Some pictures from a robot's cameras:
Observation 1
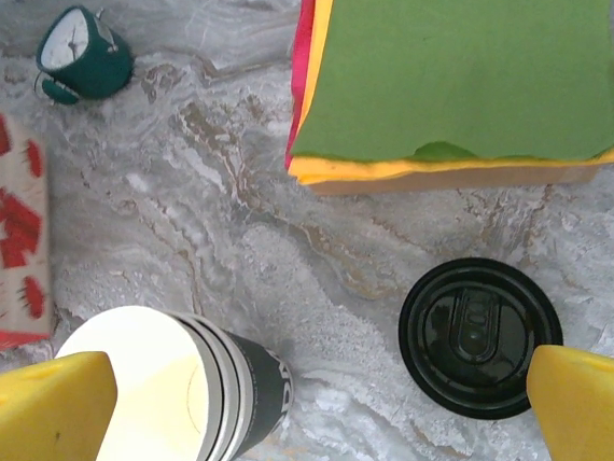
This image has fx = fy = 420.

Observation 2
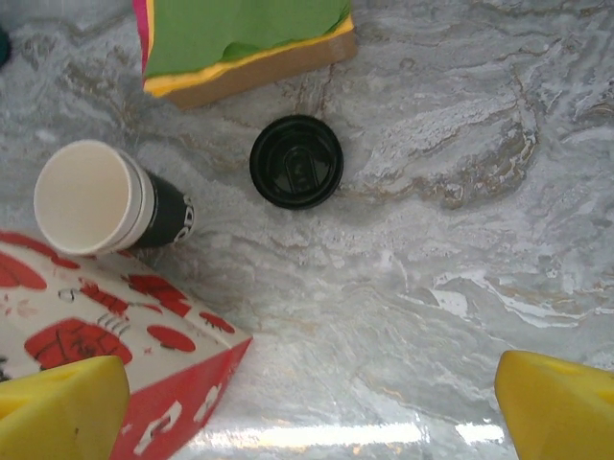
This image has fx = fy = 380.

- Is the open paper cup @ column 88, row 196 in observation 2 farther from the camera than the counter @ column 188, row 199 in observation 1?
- No
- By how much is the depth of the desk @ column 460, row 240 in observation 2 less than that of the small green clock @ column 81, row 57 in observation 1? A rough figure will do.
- 7 centimeters
